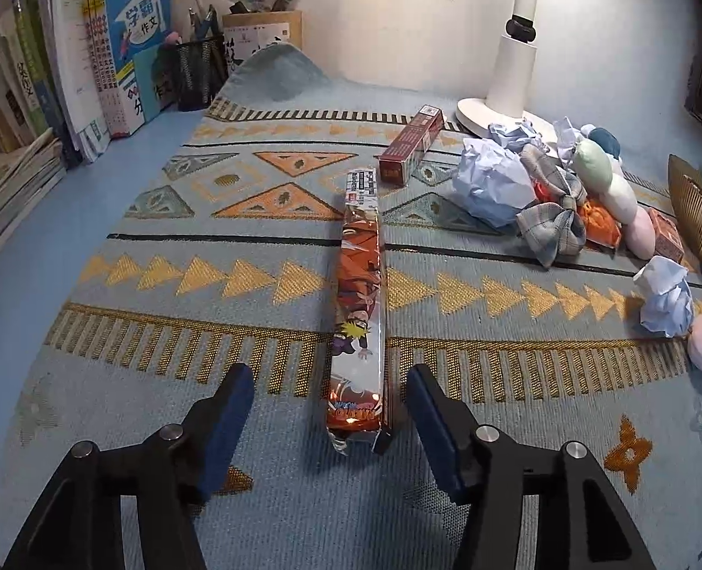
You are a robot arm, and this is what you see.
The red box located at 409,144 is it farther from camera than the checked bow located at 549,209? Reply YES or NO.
YES.

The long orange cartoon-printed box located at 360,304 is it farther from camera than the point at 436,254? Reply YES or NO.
NO.

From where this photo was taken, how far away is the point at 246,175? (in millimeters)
220mm from the camera.

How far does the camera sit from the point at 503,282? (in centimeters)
Looks like 16.5cm.

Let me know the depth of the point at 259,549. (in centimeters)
Estimated at 8.0cm.

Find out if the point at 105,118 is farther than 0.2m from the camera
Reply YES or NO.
YES.

